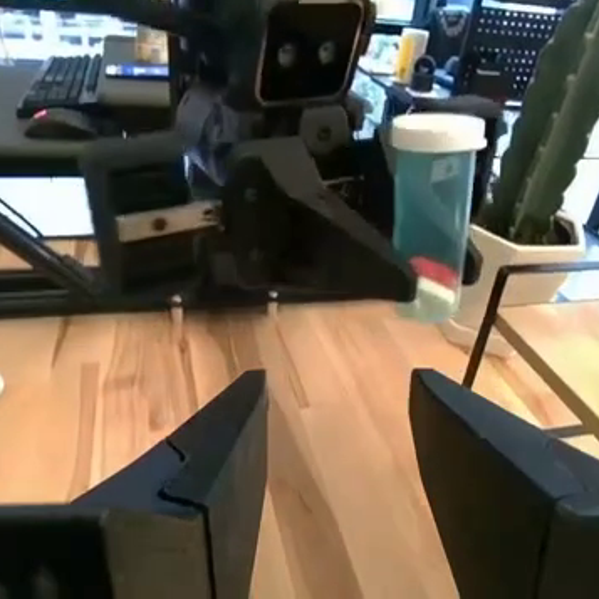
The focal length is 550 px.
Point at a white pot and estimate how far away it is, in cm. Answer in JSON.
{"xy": [529, 289], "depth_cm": 40.0}
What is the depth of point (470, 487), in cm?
7.9
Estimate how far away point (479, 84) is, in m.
2.13
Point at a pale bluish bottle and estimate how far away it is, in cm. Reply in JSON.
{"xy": [437, 138], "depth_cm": 15.4}
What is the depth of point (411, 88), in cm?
220.7
